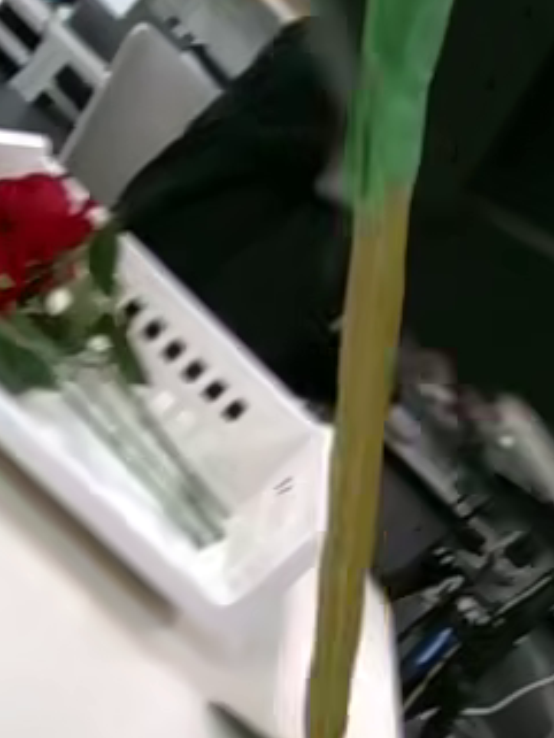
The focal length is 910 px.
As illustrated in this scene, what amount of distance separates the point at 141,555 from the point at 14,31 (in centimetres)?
553.4

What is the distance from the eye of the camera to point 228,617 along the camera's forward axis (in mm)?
563

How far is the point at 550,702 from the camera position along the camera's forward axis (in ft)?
11.585

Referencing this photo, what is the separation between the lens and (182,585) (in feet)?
1.825

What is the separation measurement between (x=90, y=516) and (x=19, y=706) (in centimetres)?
15.3

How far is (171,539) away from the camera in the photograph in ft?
2.194

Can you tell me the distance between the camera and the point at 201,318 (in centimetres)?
79.2

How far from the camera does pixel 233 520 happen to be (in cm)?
76.3

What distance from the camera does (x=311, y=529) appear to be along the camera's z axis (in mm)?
587

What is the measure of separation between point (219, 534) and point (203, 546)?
2.9cm

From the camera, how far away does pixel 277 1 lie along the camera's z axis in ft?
17.918

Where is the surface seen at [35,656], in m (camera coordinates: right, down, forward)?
(-0.125, 0.149, 0.453)

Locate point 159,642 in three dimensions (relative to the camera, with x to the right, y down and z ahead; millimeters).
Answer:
(-74, 173, 556)

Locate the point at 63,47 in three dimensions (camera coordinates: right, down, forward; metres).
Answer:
(-0.625, -0.935, 2.723)

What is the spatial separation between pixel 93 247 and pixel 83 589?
270 mm

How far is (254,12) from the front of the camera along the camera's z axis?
18.212 ft
